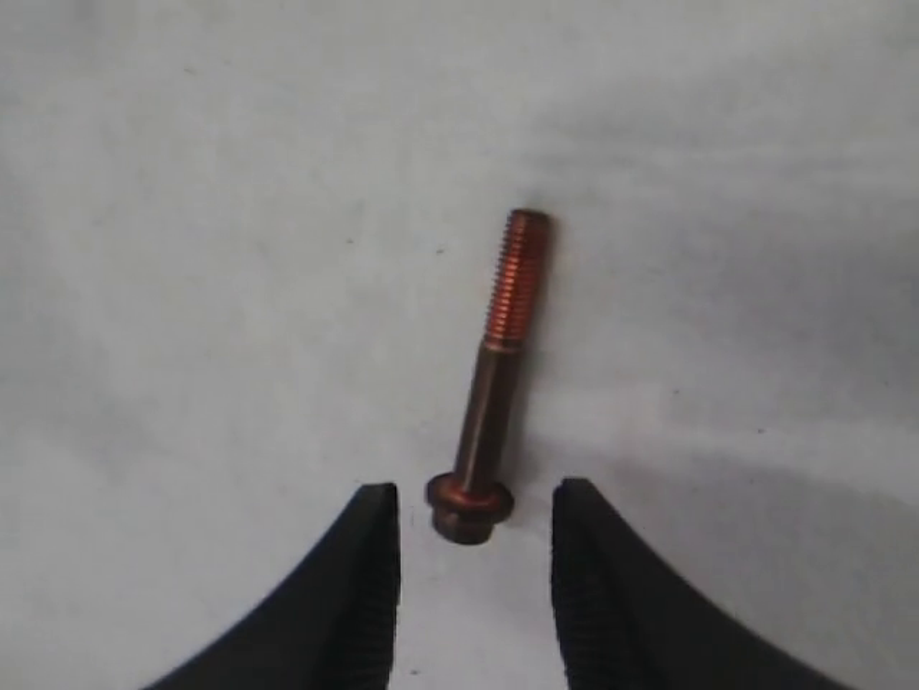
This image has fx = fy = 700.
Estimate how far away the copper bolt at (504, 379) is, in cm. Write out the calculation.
Physical size ~ 7.1 cm
Opposite edges: (456, 542), (551, 221)
Size in pixels = sqrt((551 - 456)**2 + (542 - 221)**2) = 335 px
Depth = focal length * physical size / size in pixels = 700 * 7.1 / 335 = 14.8 cm
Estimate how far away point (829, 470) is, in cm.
13.7
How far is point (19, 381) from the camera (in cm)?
20.6
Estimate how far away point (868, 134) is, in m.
0.121
